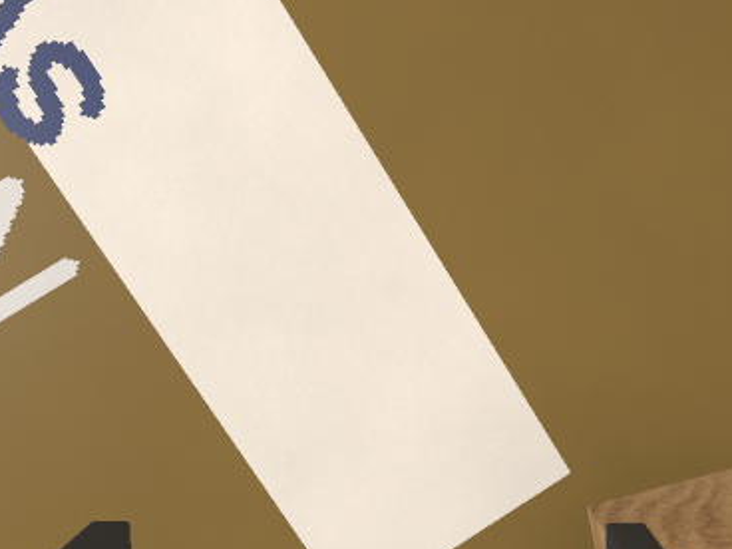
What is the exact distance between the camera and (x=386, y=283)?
148 mm

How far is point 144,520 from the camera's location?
15.2cm

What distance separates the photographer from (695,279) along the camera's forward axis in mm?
149

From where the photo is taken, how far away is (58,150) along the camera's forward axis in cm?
14.4

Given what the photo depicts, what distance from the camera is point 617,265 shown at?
0.486 ft

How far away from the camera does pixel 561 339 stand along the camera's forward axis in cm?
15.0

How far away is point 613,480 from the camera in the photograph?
15.3cm

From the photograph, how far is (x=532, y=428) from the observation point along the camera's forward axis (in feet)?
0.497

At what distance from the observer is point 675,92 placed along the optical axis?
144 millimetres

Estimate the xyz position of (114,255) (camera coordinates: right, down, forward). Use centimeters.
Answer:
(-4.6, -0.4, 14.6)
